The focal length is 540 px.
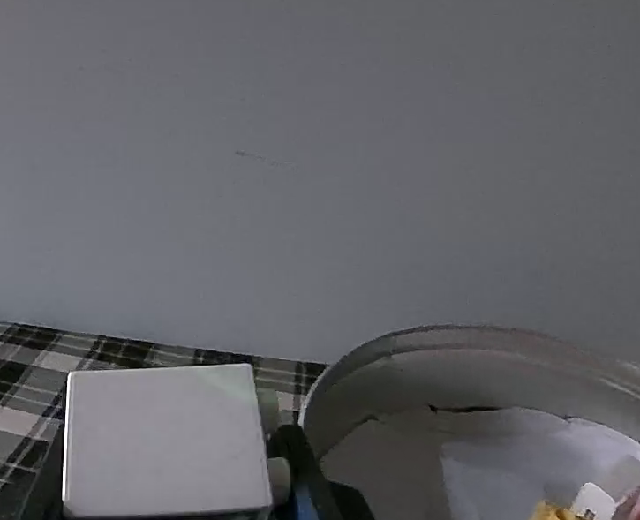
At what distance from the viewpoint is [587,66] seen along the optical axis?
32.1 cm

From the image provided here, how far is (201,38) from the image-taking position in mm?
309

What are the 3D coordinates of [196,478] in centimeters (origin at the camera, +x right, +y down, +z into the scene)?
(-2.1, 3.9, 8.9)

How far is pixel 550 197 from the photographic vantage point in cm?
34.9

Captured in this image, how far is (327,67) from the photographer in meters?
0.319

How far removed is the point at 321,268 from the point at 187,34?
0.172 metres

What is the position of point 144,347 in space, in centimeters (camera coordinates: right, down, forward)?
(-12.0, 6.0, 35.7)

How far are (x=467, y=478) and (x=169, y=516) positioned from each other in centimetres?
22.0

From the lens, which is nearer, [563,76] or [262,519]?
[262,519]

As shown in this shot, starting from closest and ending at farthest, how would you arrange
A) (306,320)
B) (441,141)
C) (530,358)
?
(530,358), (441,141), (306,320)

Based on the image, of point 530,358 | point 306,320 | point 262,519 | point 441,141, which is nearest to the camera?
point 262,519

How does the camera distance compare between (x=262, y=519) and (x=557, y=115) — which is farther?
(x=557, y=115)

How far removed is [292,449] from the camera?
10.5 centimetres

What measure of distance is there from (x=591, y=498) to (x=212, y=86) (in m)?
0.306

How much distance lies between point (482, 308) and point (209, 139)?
21.7 cm

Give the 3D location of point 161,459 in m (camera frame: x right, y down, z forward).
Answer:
(-0.027, 0.036, 0.090)

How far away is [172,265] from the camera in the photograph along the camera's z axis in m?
0.353

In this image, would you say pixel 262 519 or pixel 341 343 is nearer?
pixel 262 519

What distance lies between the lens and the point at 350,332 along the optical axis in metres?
0.373

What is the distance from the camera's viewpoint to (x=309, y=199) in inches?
13.55

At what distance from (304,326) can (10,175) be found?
0.230 m

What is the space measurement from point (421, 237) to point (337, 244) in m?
0.056

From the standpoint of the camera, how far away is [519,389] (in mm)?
315
